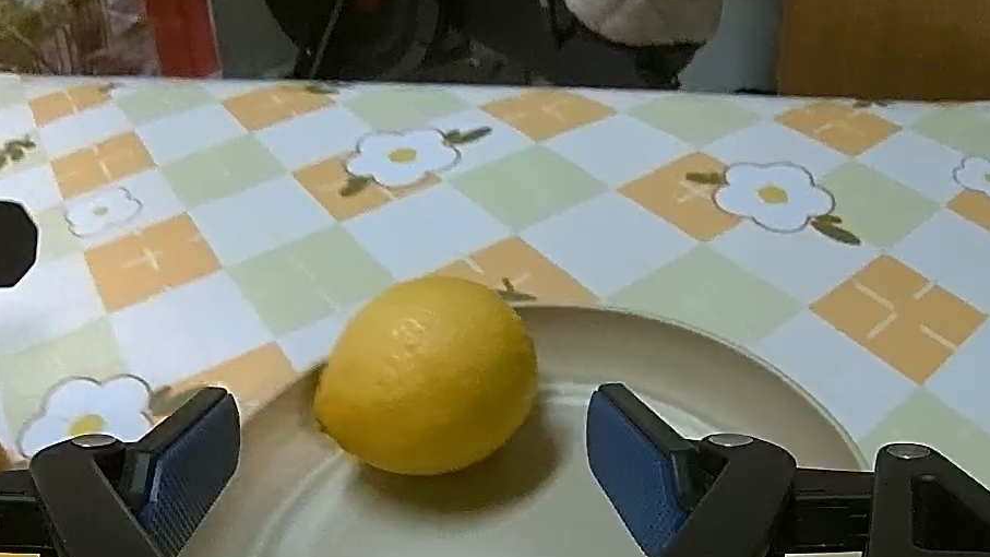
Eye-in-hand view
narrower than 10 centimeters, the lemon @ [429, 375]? Yep.
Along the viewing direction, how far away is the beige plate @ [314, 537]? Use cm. 22.6 centimeters or so.
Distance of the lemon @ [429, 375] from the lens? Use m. Somewhere near 0.213 meters.
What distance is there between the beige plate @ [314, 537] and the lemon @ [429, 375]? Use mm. Around 64 millimeters, point to point.
